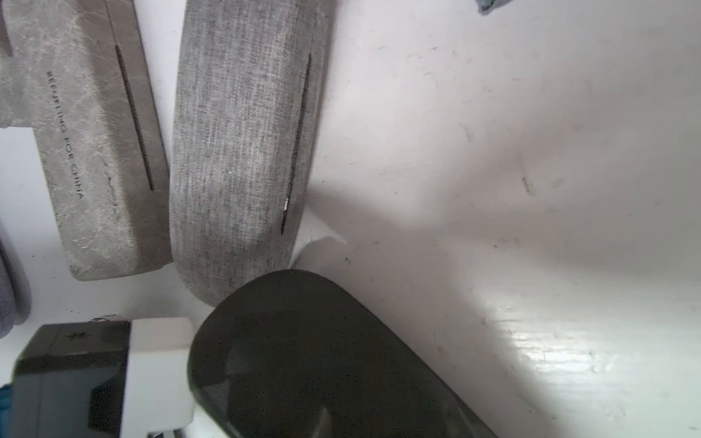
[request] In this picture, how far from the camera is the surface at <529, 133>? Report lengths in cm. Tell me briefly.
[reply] 12.7 cm, roughly.
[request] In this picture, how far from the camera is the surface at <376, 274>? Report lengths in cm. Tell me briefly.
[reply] 16.5 cm, roughly.
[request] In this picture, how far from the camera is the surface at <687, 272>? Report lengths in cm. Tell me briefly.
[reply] 10.9 cm, roughly.
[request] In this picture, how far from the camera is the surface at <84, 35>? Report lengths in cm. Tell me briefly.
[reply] 19.0 cm, roughly.
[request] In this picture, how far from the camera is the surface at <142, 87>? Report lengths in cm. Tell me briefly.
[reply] 21.2 cm, roughly.
